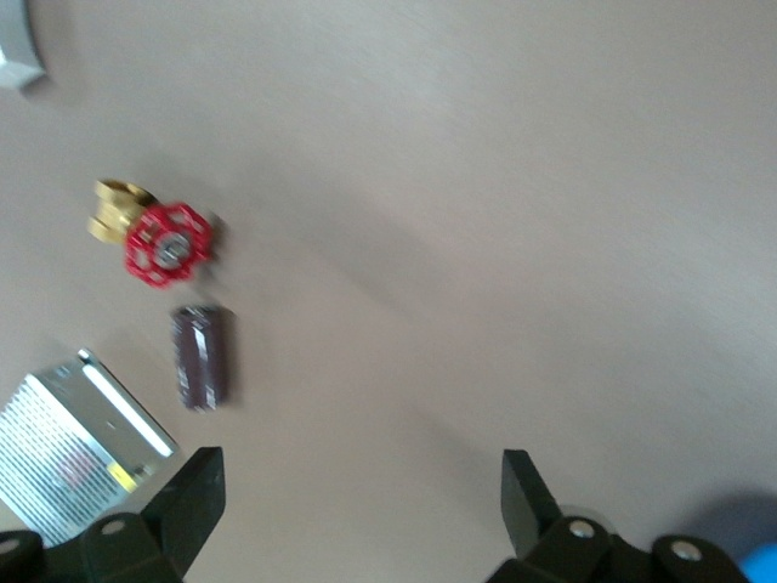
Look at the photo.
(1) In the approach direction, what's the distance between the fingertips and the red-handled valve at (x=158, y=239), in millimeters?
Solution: 98
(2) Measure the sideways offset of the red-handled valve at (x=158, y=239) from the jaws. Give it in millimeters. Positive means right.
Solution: -117
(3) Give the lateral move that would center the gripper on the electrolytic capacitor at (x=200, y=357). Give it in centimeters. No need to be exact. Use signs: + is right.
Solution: -11
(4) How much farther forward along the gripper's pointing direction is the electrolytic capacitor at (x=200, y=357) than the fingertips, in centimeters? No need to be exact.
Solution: 13
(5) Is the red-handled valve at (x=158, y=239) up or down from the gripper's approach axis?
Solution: up
